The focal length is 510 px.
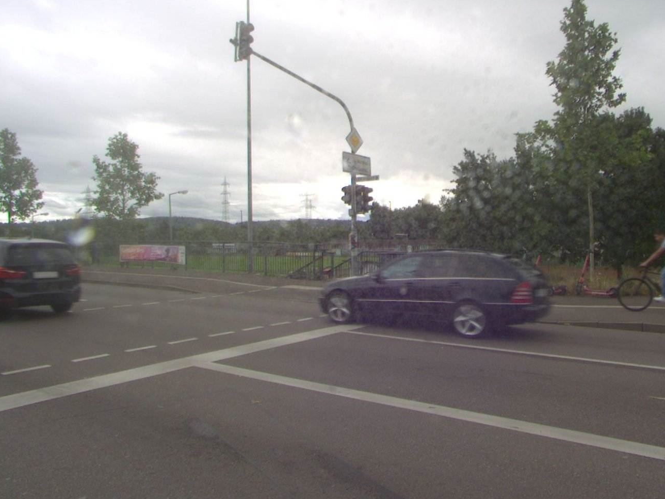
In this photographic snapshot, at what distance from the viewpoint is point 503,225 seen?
39.7 m

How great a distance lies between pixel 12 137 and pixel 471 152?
32.3 metres

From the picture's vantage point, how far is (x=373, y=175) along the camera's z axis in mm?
15542

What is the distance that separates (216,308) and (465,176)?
33.5m

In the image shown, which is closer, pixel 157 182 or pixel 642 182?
pixel 157 182

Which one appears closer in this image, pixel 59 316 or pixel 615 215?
pixel 59 316

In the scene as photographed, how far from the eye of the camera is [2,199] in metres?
33.9

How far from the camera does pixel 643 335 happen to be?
8368mm

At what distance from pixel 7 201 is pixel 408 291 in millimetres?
33317

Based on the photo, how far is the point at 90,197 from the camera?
1118 inches

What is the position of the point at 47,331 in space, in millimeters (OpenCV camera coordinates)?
(-4856, 1349, 9321)

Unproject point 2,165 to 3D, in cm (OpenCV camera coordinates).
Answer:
(-2048, -507, 3410)

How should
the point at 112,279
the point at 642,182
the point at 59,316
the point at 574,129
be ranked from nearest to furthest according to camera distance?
1. the point at 59,316
2. the point at 574,129
3. the point at 112,279
4. the point at 642,182

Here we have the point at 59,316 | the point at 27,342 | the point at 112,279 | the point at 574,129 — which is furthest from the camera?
the point at 112,279

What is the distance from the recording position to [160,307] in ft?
41.3

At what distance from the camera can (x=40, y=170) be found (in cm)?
3449

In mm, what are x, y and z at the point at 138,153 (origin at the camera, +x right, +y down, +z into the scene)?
(-10296, -4974, 28426)

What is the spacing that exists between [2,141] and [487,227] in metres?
34.0

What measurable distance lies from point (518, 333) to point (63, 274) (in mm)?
8970

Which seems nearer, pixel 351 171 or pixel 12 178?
pixel 351 171

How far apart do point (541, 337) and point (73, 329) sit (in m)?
8.20

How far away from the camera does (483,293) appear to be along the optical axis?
8084 millimetres

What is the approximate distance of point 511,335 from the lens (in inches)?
334
